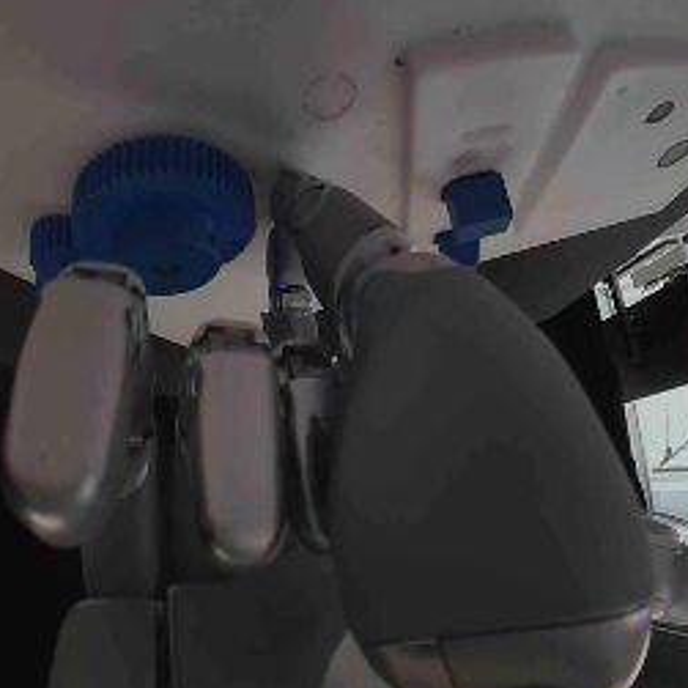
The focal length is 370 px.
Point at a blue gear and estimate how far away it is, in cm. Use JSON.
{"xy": [163, 215], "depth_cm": 9.4}
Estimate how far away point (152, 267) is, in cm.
10.4
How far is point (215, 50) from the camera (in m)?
0.071
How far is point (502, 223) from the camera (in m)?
0.128
